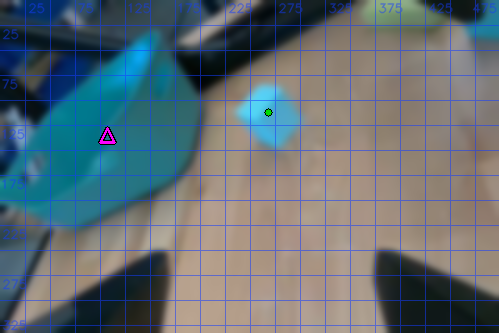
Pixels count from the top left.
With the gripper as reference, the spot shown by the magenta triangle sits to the left.
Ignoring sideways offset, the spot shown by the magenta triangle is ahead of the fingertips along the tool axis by 19.1 centimetres.
